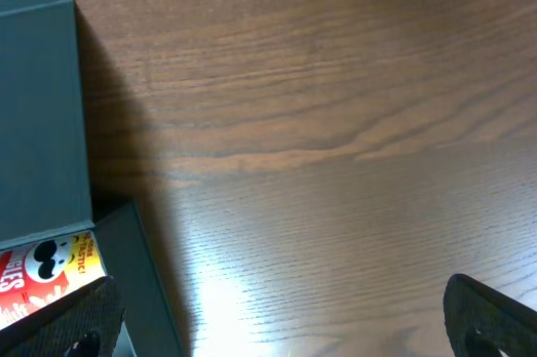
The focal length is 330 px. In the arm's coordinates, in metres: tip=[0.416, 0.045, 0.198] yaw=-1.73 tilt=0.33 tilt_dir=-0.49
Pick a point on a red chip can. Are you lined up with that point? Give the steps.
Red chip can: pixel (21, 278)
Where the gripper would land: (253, 189)
Gap right in the image ≈ -0.163 m
Gap up in the image ≈ -0.050 m
Image right, in the arm's axes = (cos(yaw), sin(yaw)) = (cos(-1.73), sin(-1.73)) = (-0.159, -0.987)
Image up, in the arm's axes = (-sin(yaw), cos(yaw)) = (0.987, -0.159)
Move = gap right · image right + gap up · image up = -0.163 · (-0.159, -0.987) + (-0.050) · (0.987, -0.159) = (-0.023, 0.169) m
Target = tip + move = (0.416, 0.045) + (-0.023, 0.169) = (0.393, 0.214) m
Distance to move = √((-0.023)² + 0.169²) = 0.171 m
Lined up (within 0.02 m)? 0.171 ≥ 0.02, so no
